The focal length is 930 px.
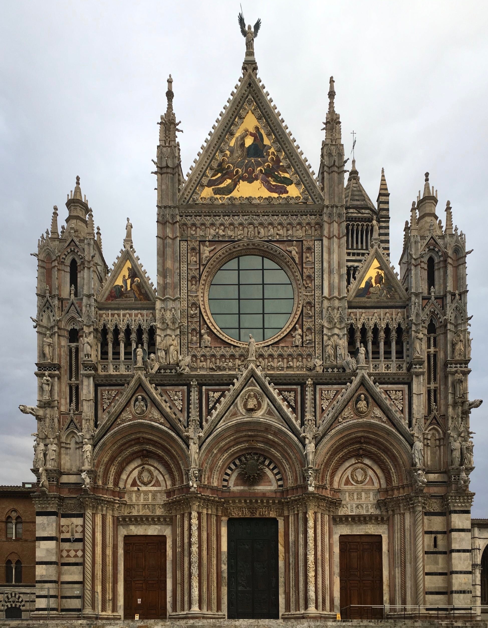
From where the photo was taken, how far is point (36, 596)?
3077 cm

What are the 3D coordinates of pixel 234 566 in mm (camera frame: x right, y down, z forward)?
(-336, 8561, 31672)

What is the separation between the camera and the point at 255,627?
27.5 m

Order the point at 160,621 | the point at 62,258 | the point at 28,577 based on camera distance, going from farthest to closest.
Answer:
the point at 28,577, the point at 62,258, the point at 160,621

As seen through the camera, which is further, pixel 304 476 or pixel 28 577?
pixel 28 577

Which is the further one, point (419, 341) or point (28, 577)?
point (28, 577)

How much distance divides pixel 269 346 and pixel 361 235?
20.6 meters

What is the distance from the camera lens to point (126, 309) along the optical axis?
110ft

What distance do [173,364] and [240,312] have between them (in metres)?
3.27

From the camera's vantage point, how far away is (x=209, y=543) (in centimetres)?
3122

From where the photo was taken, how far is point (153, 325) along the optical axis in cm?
3325

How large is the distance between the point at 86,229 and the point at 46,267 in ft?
7.19

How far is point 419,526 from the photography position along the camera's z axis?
30.8 m

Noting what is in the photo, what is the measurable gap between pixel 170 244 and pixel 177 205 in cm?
154

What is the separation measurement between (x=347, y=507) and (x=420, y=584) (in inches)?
136

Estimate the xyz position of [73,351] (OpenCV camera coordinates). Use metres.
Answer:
(-6.07, 1.33, 33.19)

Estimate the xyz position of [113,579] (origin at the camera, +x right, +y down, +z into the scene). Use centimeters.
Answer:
(-439, 896, 3142)

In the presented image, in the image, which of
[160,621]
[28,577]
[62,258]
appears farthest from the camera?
[28,577]

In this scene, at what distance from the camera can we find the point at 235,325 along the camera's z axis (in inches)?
1336

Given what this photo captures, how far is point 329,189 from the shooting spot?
113ft

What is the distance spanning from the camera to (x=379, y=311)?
33.5m

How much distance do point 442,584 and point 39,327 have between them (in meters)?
16.3
